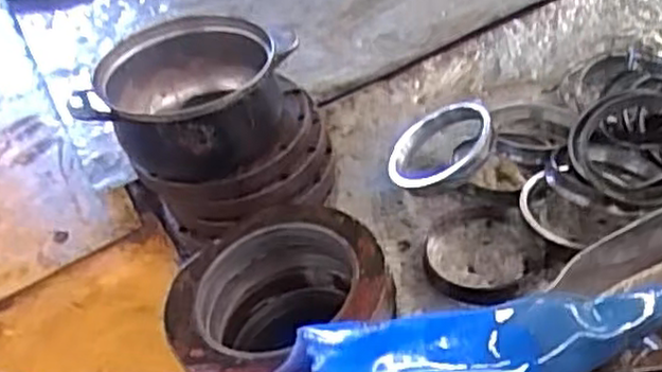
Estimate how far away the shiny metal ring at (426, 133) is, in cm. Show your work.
Edge pixels: (392, 148), (492, 148)
Actual span: about 15.5 cm
Span in pixels = 492 - 392 = 100 px
Focal length: about 750 px
Depth = focal length * actual span / span in pixels = 750 * 15.5 / 100 = 116.2 cm
